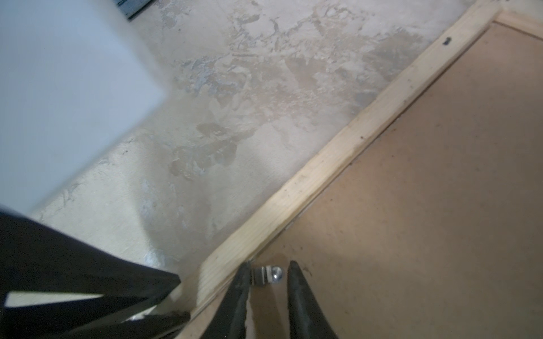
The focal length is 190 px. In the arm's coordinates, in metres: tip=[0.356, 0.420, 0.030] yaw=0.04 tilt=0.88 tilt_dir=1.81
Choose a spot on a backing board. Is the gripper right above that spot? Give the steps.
Backing board: pixel (426, 190)
Going straight down, the gripper lands at: (272, 273)
Error right in the image ≈ 0.085 m
Error up in the image ≈ 0.038 m
Image right, in the arm's axes = (cos(yaw), sin(yaw)) = (cos(0.04), sin(0.04)) = (0.999, 0.040)
Image up, in the arm's axes = (-sin(yaw), cos(yaw)) = (-0.040, 0.999)
Move = error right × image right + error up × image up = 0.085 × (0.999, 0.040) + 0.038 × (-0.040, 0.999) = (0.083, 0.041) m
New position = tip + move = (0.356, 0.420) + (0.083, 0.041) = (0.439, 0.461) m
Length of the move = √(0.083² + 0.041²) = 0.093 m
Lined up (within 0.02 m)? 0.093 ≥ 0.02, so no
